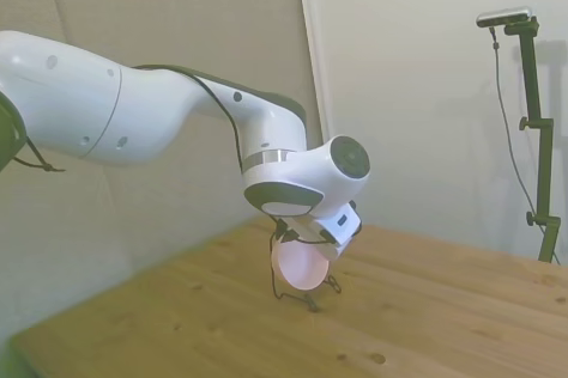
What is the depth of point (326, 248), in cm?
82.2
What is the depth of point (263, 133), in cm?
66.7
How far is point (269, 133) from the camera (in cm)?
66.6
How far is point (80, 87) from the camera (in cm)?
44.0
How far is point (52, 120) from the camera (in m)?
0.43
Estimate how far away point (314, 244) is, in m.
0.84
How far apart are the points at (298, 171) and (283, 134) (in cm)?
6.4
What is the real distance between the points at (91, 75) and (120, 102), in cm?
3.4
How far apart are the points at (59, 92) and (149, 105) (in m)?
0.08
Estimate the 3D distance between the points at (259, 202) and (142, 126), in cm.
20.9
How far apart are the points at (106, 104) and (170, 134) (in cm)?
7.8
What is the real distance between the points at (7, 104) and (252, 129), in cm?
32.3
